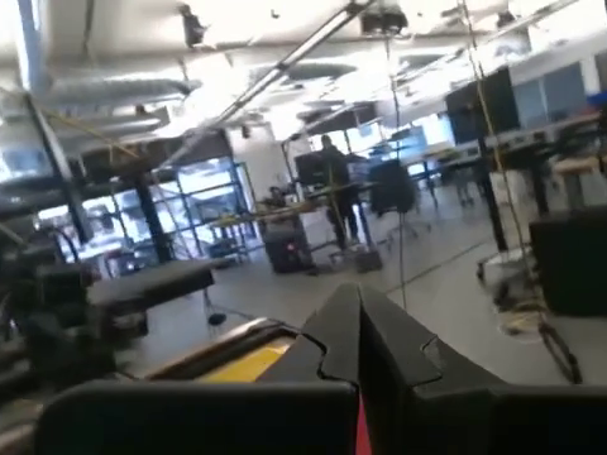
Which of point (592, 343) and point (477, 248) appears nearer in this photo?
point (592, 343)

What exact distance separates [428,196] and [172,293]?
15.834 feet

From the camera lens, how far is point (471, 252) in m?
4.011

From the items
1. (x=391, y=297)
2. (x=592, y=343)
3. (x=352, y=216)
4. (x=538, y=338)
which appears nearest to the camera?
(x=592, y=343)

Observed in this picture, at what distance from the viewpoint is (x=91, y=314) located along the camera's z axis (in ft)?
1.706

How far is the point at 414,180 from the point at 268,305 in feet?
7.740

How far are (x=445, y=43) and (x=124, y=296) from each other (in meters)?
5.059

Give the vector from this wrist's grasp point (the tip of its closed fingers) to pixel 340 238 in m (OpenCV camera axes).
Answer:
(0.441, 0.111, 4.862)

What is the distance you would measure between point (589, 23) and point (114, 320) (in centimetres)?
500.1

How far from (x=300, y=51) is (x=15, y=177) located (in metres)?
3.408

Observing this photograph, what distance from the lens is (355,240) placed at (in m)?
4.990

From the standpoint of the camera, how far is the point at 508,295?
2.680 m

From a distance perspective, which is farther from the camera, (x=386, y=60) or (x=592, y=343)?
(x=386, y=60)

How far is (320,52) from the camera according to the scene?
512.5 cm

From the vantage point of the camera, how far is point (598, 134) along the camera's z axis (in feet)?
7.041

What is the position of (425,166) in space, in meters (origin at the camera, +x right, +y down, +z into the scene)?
(1.478, -0.740, 4.905)

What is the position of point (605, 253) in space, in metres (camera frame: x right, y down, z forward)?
(1.494, 0.128, 1.946)

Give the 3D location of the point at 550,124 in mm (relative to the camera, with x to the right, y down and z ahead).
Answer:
(1431, -596, 2298)

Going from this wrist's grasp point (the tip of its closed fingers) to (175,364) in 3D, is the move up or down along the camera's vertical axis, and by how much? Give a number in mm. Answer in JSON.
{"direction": "down", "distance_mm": 249}

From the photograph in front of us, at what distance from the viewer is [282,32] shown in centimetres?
483.2

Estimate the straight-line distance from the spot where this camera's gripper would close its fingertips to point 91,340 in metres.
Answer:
0.505

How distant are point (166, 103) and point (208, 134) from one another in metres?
0.617

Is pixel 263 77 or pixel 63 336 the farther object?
pixel 263 77

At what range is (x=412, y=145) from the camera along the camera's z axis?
489.7 cm

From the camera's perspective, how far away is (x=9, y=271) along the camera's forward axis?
55.0 cm

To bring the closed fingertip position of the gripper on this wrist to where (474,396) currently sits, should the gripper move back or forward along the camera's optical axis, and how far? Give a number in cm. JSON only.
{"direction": "back", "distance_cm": 6.8}

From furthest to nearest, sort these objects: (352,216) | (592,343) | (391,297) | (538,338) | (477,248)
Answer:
(352,216) > (477,248) > (391,297) > (538,338) > (592,343)
